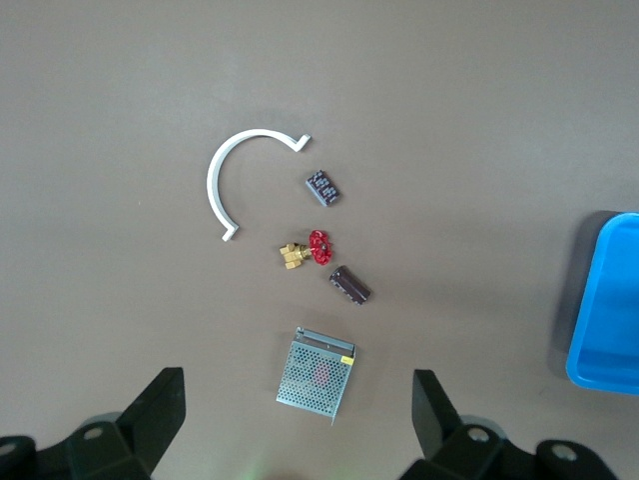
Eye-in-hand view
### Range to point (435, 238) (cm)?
Approximately 57.9 cm

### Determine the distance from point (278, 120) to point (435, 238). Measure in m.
Approximately 0.292 m

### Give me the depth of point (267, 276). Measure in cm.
Approximately 61.7 cm

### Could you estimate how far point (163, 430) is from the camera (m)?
Approximately 0.131 m

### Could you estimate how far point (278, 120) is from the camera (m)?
Approximately 0.567 m

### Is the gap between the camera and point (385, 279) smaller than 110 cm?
Yes

